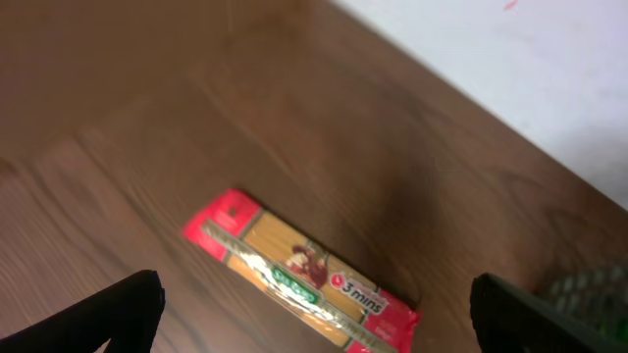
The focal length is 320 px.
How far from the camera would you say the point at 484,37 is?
0.505m

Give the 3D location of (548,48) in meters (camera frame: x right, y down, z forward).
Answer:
(0.333, -0.184, 0.453)

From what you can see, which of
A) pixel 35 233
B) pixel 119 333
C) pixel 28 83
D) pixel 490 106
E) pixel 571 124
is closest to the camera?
pixel 119 333

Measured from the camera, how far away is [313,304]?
38.0 cm

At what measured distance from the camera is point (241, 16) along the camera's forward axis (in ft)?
1.866

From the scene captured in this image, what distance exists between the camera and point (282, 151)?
19.65 inches

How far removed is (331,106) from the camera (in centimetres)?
54.7

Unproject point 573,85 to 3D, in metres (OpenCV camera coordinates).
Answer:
(0.376, -0.133, 0.462)

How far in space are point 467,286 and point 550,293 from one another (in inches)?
3.87

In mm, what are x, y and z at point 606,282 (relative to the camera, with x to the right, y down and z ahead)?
(300, 110, 327)

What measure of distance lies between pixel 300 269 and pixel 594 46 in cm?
48.2

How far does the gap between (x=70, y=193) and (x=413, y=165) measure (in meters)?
0.503

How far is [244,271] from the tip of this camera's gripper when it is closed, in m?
0.324

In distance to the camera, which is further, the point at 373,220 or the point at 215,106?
the point at 215,106

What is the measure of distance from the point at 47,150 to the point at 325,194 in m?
0.404

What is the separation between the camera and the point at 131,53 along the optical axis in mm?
451

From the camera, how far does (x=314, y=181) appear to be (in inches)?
19.01

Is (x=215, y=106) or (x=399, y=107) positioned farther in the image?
(x=399, y=107)

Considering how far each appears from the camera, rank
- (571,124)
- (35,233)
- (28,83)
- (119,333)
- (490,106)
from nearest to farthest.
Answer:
(119,333), (28,83), (35,233), (571,124), (490,106)

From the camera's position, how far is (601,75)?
43.1 centimetres

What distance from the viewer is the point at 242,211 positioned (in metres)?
0.421

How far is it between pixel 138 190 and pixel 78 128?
0.138 metres

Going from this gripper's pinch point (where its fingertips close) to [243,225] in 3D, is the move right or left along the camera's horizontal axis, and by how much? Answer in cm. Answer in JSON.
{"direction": "left", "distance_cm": 9.4}

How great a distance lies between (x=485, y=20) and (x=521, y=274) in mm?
386

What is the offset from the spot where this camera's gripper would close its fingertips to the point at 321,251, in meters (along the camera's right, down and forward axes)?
(0.007, 0.064, 0.322)

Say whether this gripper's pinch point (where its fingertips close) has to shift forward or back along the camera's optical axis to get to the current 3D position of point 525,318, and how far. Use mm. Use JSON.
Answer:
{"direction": "back", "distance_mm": 25}

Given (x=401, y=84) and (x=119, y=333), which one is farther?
(x=401, y=84)
